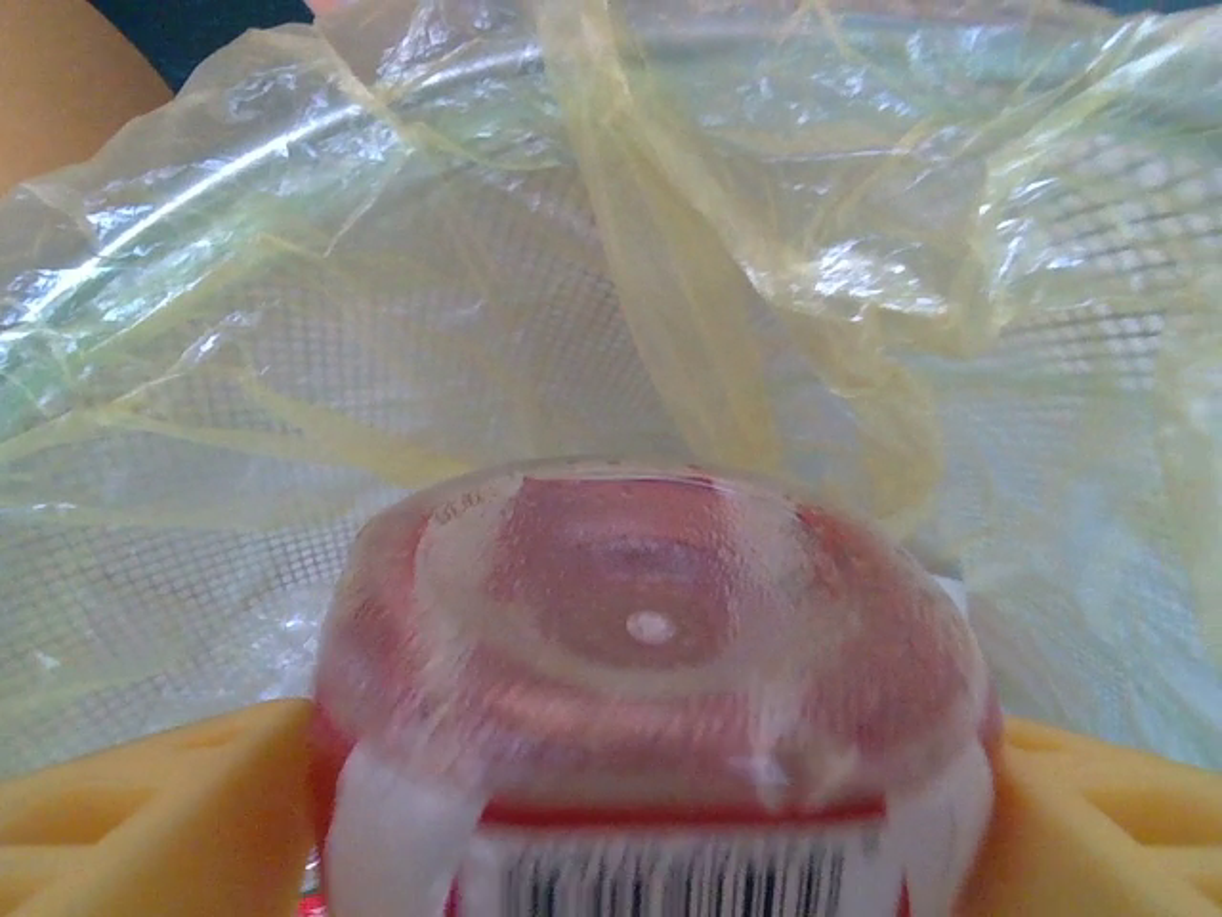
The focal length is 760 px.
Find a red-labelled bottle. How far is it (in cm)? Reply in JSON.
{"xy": [621, 688], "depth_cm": 6.3}
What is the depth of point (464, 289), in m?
0.136
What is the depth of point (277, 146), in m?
0.118
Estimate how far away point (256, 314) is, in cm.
13.3
